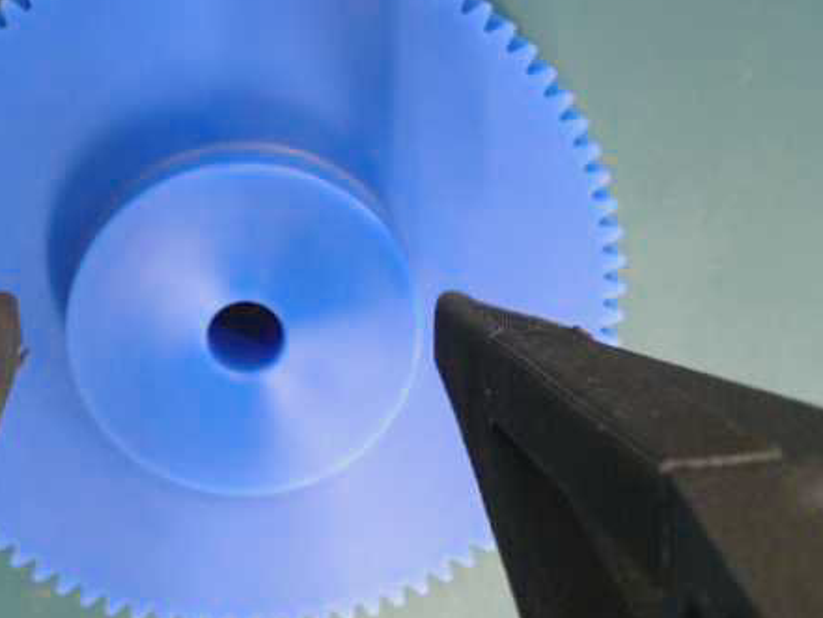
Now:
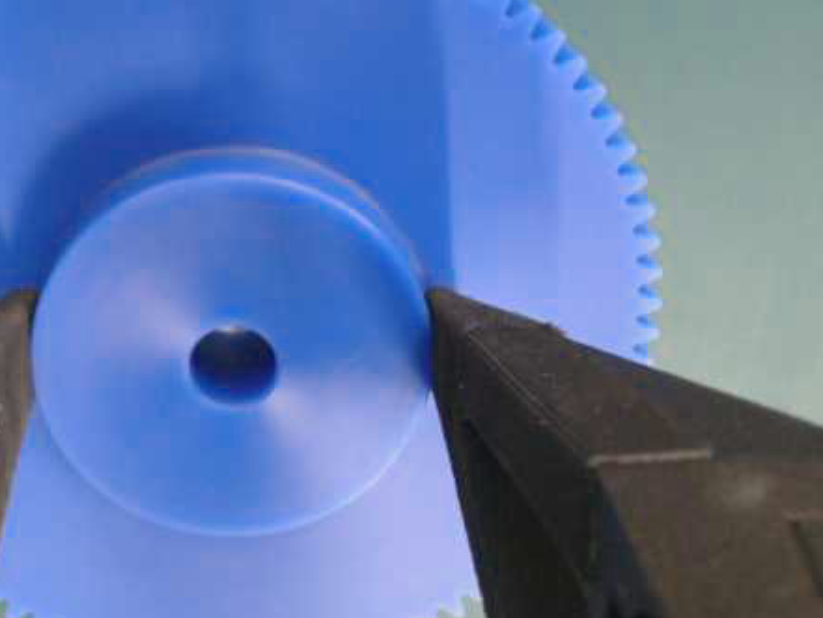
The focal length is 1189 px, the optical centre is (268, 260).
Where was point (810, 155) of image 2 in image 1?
out of view
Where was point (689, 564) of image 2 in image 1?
on the gripper
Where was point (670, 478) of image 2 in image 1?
on the gripper
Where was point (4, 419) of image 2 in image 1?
moved
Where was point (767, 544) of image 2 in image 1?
on the gripper
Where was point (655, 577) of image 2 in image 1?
on the gripper
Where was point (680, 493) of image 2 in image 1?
on the gripper
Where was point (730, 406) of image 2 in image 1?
on the gripper
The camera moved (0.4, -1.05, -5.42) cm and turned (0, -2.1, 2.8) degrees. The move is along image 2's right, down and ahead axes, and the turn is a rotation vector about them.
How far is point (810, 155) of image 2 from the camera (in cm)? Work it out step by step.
Same point in image 1: out of view, so can't triangulate
Depth ≈ 26.1 cm
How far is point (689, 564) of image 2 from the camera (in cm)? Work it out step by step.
Same point in image 1: it moves with the camera, so can't triangulate
Depth ≈ 8.7 cm
